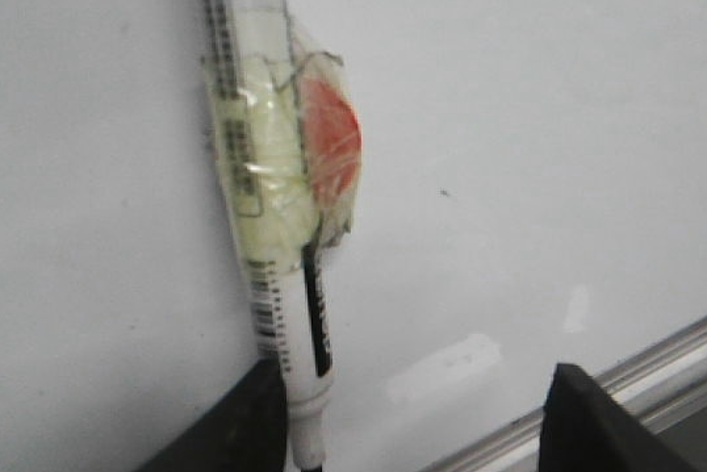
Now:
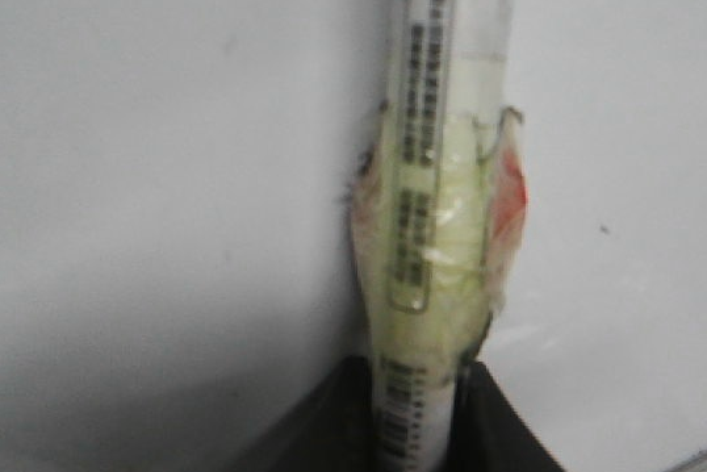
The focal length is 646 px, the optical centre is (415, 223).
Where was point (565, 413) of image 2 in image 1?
[425, 356]
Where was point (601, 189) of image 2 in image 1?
[438, 158]
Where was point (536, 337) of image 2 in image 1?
[393, 285]
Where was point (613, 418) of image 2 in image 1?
[469, 363]
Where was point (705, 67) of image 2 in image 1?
[515, 61]
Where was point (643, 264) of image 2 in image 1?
[481, 225]
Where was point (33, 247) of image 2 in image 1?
out of view
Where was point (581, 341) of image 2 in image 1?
[433, 290]
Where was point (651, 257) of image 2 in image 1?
[487, 218]
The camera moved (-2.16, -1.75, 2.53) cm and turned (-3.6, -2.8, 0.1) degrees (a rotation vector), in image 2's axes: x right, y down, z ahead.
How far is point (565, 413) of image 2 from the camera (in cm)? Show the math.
In image 1: (425, 356)
Lens distortion: small
Without the rotation = (425, 356) rotated by (3.6, 2.8, -0.1) degrees = (457, 314)
Parallax in x = 457 - 565 = -108 px
Pixels from centre = 457 - 415 = 42 px
Depth = (focal length * move right - pixels from centre * move ahead) / parallax = (646 * (-2.16) - 42 * 2.53) / (-108) = (-1395.36 - 106.26) / (-108) = -1501.62 / (-108) = 13.9 cm
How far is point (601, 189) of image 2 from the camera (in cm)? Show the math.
In image 1: (438, 158)
Lens distortion: small
Without the rotation = (438, 158) rotated by (3.6, 2.8, -0.1) degrees = (470, 116)
Parallax in x = 470 - 601 = -131 px
Pixels from centre = 470 - 415 = 55 px
Depth = (focal length * move right - pixels from centre * move ahead) / parallax = (646 * (-2.16) - 55 * 2.53) / (-131) = (-1395.36 - 139.15) / (-131) = -1534.51 / (-131) = 11.7 cm
